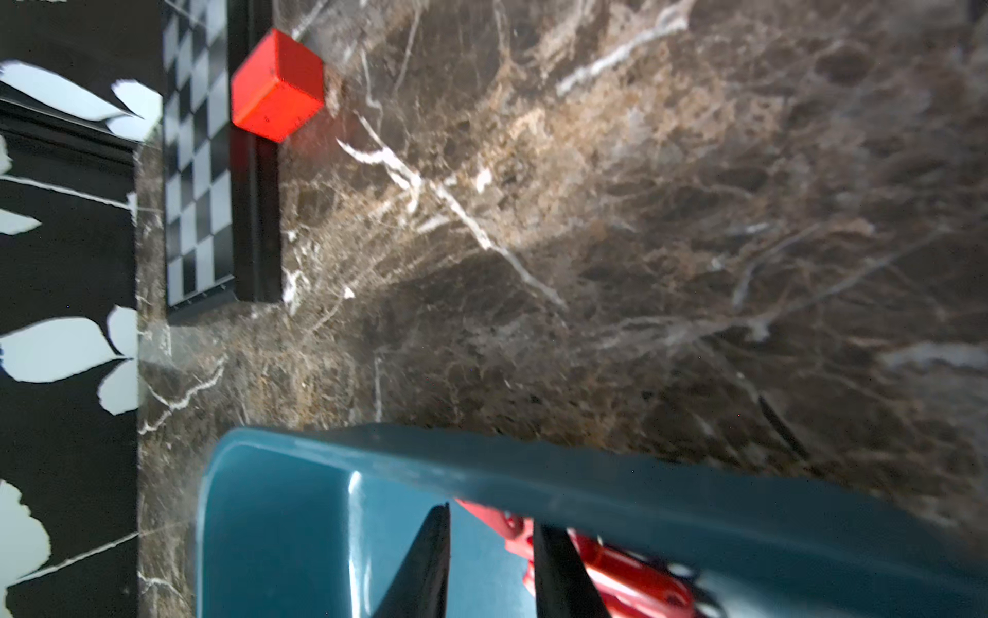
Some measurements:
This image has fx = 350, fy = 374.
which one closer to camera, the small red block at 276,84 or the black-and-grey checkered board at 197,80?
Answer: small red block
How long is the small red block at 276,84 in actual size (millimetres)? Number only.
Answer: 64
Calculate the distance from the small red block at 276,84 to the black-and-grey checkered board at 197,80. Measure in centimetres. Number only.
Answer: 12.1
